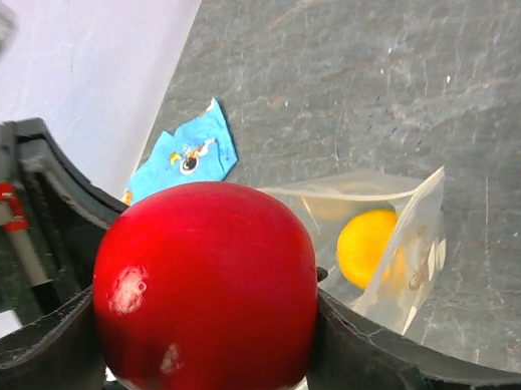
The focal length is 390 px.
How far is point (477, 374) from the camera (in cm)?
6.3
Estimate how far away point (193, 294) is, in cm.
9.8
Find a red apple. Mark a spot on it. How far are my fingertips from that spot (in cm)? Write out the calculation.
Where the fingertips would meet: at (205, 286), depth: about 14.9 cm
Red apple: at (191, 271), depth: about 9.8 cm
Forward = object depth - fingertip depth = 9.8 - 14.9 = -5.1 cm
Right of the fingertips: about -0.3 cm
Down from the fingertips: about -1.0 cm
Distance = sqrt(forward^2 + right^2 + down^2) = sqrt((-5.1)^2 + (-0.3)^2 + (-1.0)^2) = 5.2 cm
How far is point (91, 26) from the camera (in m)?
0.664
